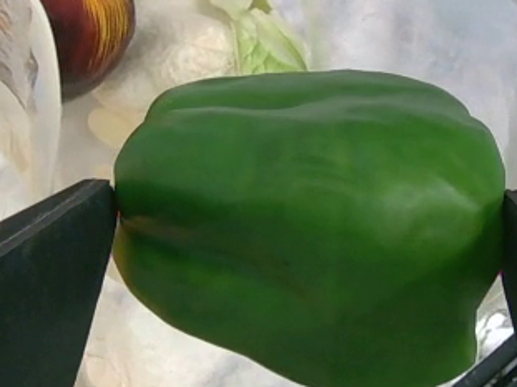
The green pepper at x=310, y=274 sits 12.5 centimetres from the camera.
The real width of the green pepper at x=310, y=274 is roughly 8.4 centimetres.
